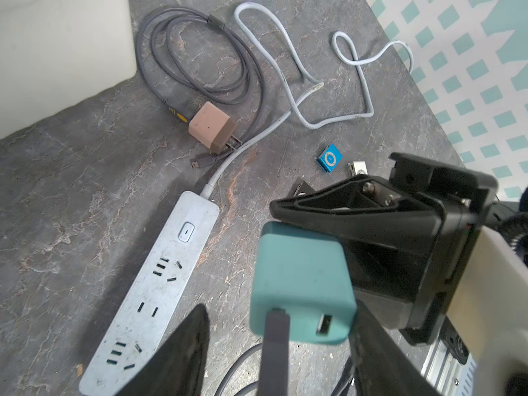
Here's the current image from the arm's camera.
In the tool frame, where vertically is the power strip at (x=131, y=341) compared with the gripper's line of pointing? Approximately 4 inches down.
If I wanted my jaws lined up with the power strip, how far would I slide sideways? 5 inches left or so.
What's the along-axis gap between the gripper tips and the power strip? About 2 inches, forward only.
Is the teal charger right of the gripper or left of it? Going by the photo, right.
